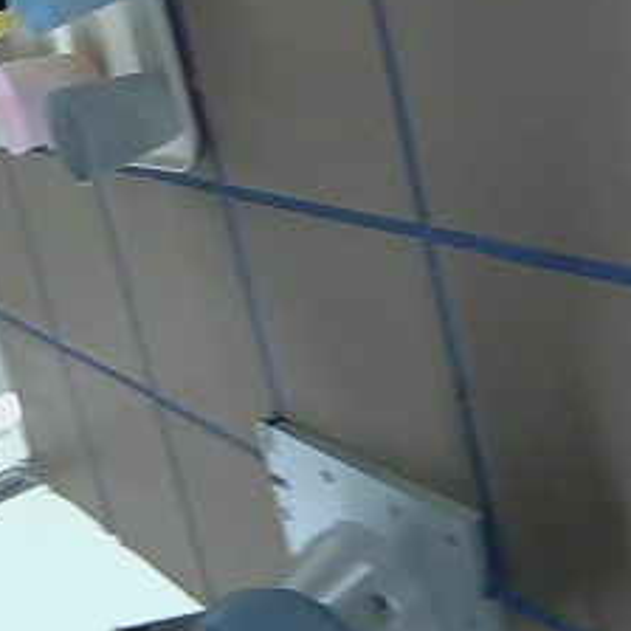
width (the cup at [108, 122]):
6.5 cm
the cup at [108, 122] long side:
9.6 cm
